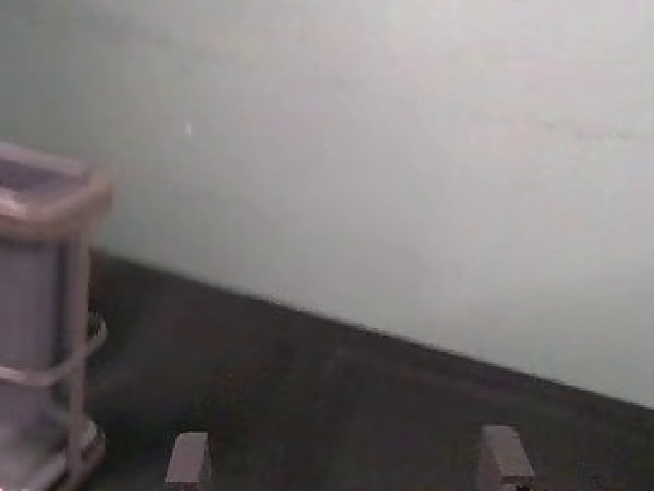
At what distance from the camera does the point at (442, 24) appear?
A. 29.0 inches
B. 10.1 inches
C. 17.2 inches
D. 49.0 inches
A. 29.0 inches
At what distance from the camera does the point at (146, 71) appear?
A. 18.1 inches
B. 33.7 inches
B. 33.7 inches
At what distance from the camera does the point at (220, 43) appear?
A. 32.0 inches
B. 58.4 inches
A. 32.0 inches
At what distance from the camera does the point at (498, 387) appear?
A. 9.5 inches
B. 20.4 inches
B. 20.4 inches
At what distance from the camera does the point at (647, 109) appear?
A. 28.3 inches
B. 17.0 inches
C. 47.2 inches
A. 28.3 inches
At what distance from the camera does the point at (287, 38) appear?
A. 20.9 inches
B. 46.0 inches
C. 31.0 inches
C. 31.0 inches
